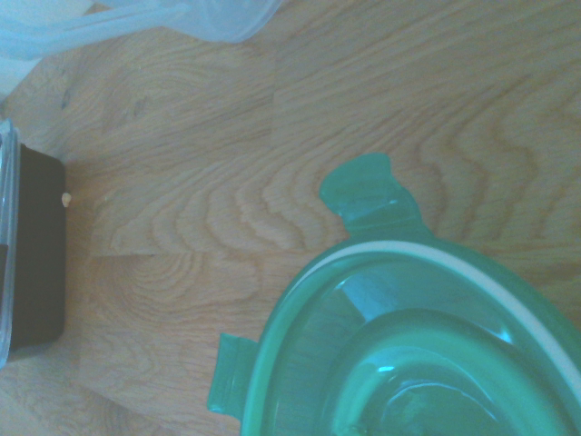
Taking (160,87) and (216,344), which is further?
(160,87)

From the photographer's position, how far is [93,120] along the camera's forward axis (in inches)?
19.35

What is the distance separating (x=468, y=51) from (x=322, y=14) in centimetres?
8.7

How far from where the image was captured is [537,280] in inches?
6.62

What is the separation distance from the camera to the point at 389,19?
0.225 meters

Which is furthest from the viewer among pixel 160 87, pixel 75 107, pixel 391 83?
pixel 75 107

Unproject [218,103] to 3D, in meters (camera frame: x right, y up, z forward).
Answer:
(-0.043, 0.065, 0.325)

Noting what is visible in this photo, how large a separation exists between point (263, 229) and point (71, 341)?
0.946 feet

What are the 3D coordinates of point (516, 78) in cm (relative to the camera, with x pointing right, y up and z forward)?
(7.2, 4.4, 17.9)

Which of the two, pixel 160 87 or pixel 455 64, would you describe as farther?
pixel 160 87

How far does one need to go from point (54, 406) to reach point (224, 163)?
326 mm

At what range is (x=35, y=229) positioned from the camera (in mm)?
489

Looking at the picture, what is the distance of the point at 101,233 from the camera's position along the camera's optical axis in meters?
0.452

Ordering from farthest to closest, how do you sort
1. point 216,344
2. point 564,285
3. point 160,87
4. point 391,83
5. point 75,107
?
1. point 75,107
2. point 160,87
3. point 216,344
4. point 391,83
5. point 564,285

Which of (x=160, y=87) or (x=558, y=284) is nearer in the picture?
(x=558, y=284)

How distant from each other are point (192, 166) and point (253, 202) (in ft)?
0.238

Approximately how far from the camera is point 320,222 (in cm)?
24.6

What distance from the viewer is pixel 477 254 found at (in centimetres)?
18.2

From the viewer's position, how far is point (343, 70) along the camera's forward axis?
9.59 inches

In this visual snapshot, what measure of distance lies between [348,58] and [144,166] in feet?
0.677

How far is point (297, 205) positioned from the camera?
260 millimetres

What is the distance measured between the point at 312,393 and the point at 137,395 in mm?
198

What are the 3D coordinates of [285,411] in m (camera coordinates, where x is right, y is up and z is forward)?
(-0.003, -0.079, 0.221)
